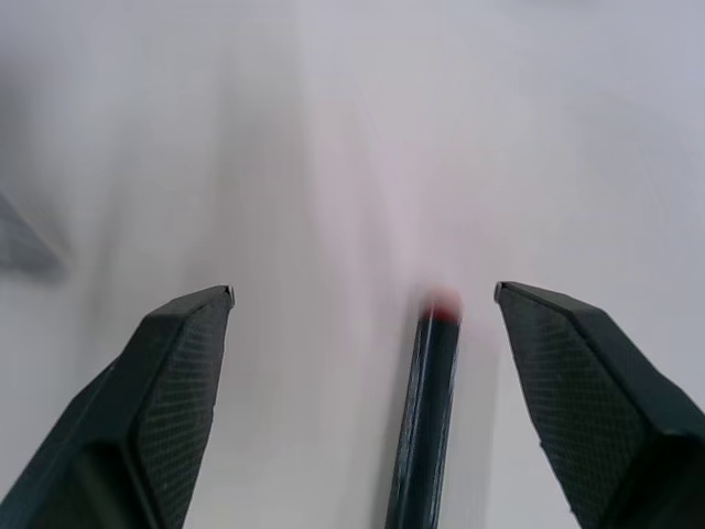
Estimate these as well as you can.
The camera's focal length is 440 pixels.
Am I right that the spot at [127, 354] is closer to the camera than the spot at [353, 428], or not? (Y/N)
Y
please estimate depth for the spot at [170, 363]
That's 2.6 inches.
Need to know if the spot at [196, 303] is further from the camera than the spot at [160, 482]. (Y/N)
Y
Depth to the spot at [181, 428], please.
About 2.7 inches.
How far away does the spot at [602, 449] sit from the point where this was shot?
It's roughly 2.5 inches from the lens.
